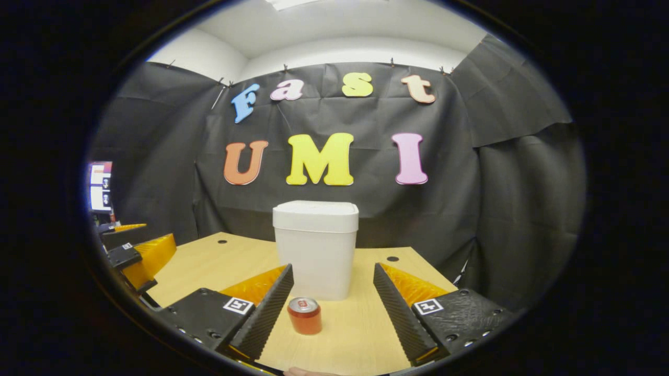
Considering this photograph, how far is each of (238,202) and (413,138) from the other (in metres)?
1.038

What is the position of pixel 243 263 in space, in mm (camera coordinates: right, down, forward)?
(-371, 320, 538)

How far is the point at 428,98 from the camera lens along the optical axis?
722 mm

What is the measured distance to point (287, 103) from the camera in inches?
33.94

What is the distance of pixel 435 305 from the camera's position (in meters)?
0.058

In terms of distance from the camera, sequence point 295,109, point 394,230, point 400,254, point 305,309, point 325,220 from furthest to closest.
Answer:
point 295,109, point 394,230, point 400,254, point 325,220, point 305,309

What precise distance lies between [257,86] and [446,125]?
126.9cm

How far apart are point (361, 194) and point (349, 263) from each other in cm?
48.4

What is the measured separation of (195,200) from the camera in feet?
2.734

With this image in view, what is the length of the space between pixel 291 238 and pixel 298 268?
9.1 cm

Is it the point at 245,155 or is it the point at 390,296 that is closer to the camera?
the point at 390,296

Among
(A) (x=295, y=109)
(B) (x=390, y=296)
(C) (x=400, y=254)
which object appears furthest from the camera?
(A) (x=295, y=109)

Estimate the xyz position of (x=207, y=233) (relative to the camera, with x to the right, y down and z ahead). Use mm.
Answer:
(-905, 320, 882)

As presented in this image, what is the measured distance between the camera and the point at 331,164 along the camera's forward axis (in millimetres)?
821

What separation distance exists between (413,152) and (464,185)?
1.167ft

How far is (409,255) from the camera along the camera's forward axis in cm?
66.3

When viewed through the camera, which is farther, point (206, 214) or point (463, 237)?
point (206, 214)

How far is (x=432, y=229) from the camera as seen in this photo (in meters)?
0.747

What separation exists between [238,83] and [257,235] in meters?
1.323

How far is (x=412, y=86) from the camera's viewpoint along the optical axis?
739 millimetres

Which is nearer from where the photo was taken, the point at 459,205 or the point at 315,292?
the point at 315,292

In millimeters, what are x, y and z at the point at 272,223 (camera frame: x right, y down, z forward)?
(-349, 186, 844)

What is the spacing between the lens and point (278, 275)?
0.393 feet
